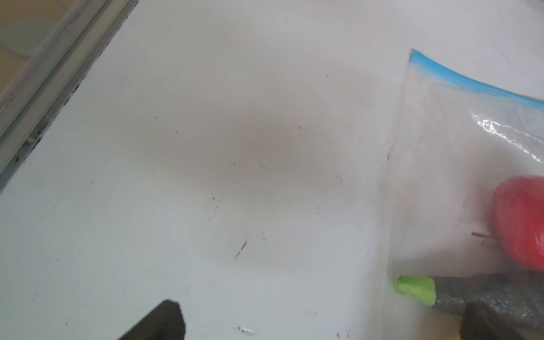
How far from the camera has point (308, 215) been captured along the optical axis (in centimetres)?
20.5

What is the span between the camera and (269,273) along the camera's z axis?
196 millimetres

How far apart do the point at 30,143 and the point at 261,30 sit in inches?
6.82

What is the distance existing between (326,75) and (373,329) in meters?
0.179

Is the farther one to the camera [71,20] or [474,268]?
[71,20]

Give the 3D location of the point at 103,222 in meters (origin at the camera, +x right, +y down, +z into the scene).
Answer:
(-0.103, 0.030, 0.204)

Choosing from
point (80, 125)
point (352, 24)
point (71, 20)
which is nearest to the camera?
point (80, 125)

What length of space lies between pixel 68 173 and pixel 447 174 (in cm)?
27.0

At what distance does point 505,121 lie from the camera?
22.2cm

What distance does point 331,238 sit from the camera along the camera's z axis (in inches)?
7.90

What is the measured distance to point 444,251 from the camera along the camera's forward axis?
0.653ft

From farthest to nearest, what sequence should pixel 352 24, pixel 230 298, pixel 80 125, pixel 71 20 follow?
pixel 71 20 → pixel 352 24 → pixel 80 125 → pixel 230 298

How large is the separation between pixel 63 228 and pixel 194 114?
0.101 metres

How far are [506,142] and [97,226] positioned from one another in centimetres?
31.6

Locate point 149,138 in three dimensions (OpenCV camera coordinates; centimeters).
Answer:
(-8.2, -2.1, 21.6)

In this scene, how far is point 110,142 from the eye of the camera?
215 mm

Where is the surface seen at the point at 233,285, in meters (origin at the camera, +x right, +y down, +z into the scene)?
(-0.022, 0.069, 0.195)

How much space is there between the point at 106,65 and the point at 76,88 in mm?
24

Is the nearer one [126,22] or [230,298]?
[230,298]

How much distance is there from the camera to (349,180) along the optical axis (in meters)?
0.210

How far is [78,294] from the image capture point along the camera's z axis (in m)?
0.196

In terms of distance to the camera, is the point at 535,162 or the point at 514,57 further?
the point at 514,57

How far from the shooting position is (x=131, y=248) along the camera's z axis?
201 mm
